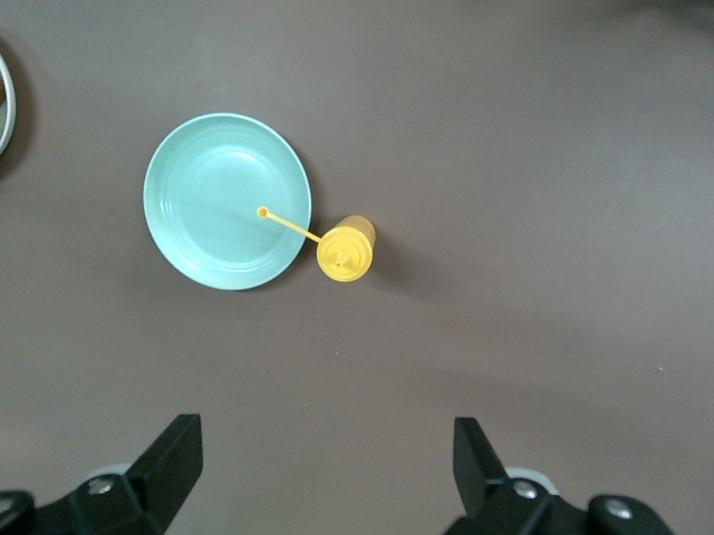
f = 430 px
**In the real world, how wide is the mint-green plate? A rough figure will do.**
20cm

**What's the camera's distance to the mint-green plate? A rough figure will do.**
50cm

